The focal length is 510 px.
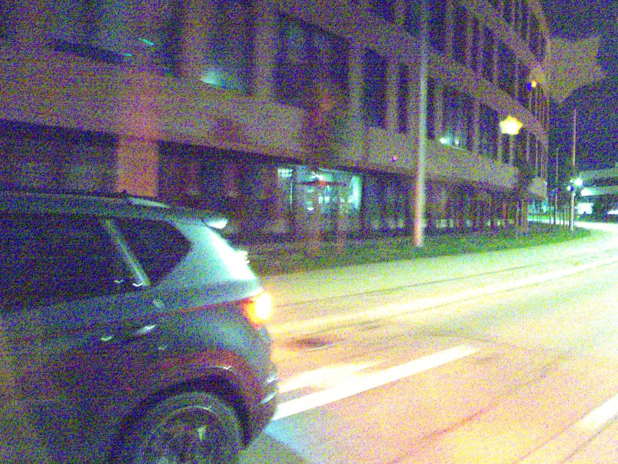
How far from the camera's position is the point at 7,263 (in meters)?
2.06

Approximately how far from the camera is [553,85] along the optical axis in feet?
160

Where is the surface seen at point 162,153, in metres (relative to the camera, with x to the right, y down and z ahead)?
(-4.56, -2.34, 15.45)

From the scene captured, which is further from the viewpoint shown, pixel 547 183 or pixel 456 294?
pixel 547 183

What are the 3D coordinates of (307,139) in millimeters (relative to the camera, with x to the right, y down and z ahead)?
(-27, -2447, 13829)

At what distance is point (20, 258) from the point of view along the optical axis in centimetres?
203

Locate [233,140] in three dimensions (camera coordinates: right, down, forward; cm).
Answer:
(-223, -262, 1481)

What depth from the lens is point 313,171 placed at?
46.6 feet

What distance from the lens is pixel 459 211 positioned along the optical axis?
30.9m

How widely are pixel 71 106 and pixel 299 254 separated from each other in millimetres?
6576

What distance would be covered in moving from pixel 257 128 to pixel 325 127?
7.77ft

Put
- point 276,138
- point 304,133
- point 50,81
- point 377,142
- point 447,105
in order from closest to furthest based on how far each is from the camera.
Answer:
point 50,81
point 304,133
point 276,138
point 377,142
point 447,105

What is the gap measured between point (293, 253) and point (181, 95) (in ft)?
16.6

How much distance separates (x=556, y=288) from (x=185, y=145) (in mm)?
10819

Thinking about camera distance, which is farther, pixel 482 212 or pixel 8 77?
pixel 482 212

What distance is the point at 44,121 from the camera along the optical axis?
12.3 meters

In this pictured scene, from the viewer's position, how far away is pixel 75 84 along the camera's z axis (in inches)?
446

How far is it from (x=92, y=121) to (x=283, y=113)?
595cm

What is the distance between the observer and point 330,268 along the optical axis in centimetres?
1172

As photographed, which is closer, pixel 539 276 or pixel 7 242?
pixel 7 242

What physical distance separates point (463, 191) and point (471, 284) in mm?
22748

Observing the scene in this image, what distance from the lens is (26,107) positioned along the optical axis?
1068 cm

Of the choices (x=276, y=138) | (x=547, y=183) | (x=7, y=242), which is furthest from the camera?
(x=547, y=183)
